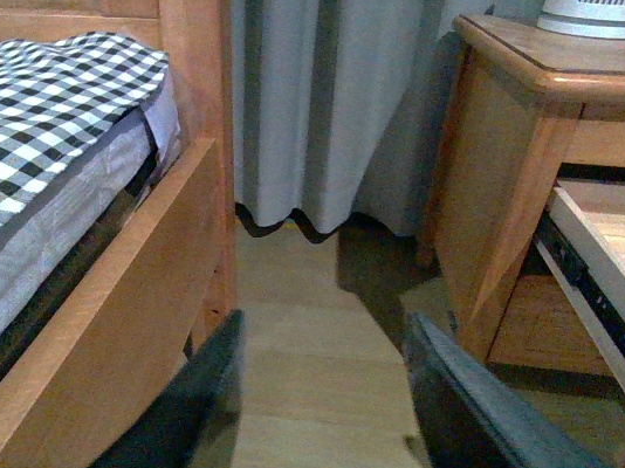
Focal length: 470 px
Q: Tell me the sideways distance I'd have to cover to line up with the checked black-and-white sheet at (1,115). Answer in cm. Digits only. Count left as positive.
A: 18.4
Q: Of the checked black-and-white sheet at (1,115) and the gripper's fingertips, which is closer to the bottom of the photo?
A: the gripper's fingertips
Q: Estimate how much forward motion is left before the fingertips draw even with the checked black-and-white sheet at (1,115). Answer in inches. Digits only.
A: 8.3
